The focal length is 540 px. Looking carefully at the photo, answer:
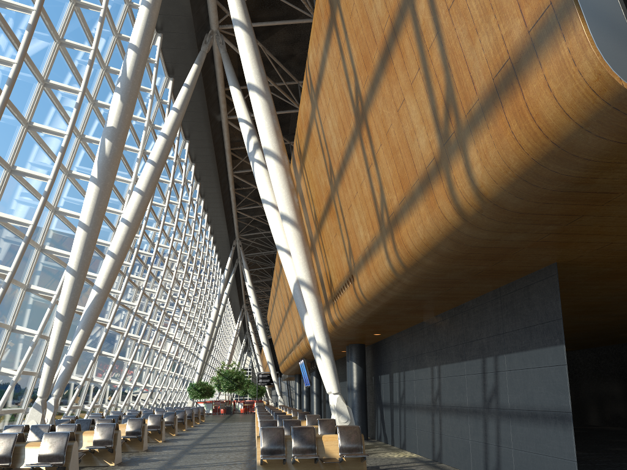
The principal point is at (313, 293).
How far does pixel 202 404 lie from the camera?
147 ft

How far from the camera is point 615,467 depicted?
1009 cm

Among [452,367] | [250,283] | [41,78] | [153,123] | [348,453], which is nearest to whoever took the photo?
[348,453]

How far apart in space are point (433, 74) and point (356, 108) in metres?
2.72

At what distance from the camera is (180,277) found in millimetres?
35120

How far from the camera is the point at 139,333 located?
28.2 metres

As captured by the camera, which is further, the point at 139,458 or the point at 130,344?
the point at 130,344

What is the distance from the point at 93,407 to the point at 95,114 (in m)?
13.1

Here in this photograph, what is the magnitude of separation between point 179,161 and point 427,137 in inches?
909

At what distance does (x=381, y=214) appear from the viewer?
7908 mm

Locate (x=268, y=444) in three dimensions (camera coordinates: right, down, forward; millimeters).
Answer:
(-771, 2588, 9247)

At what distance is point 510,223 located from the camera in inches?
209

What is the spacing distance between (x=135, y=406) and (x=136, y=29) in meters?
21.2

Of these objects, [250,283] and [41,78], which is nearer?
[41,78]

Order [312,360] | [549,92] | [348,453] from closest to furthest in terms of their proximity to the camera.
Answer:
1. [549,92]
2. [348,453]
3. [312,360]

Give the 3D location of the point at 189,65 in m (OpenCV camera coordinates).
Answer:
(-4.81, -8.84, 20.94)

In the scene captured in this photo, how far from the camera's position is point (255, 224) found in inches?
1950

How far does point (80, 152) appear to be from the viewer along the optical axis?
51.1 feet

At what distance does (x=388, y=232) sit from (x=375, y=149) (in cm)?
118

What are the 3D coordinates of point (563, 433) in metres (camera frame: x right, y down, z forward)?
(3.10, 1.74, 6.70)

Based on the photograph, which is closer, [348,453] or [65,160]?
[348,453]

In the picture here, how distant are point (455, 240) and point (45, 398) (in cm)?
1138

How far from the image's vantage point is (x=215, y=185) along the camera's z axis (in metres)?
32.8
